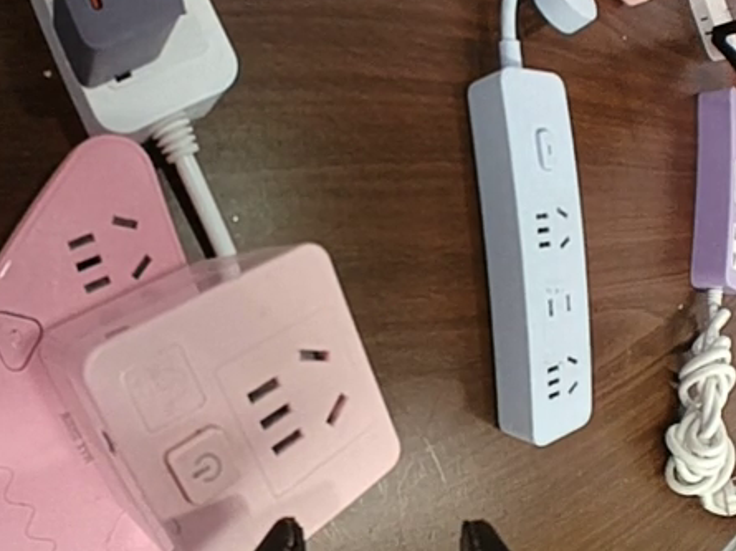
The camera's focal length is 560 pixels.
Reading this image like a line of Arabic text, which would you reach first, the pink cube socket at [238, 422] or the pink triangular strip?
the pink cube socket
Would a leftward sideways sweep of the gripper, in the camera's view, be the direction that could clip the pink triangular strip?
yes
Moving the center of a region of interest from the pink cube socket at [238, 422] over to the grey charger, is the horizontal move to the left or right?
left
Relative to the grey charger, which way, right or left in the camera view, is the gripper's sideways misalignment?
right
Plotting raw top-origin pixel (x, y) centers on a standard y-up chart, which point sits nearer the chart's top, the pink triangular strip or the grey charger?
the pink triangular strip
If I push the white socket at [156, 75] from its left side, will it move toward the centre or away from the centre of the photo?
toward the centre
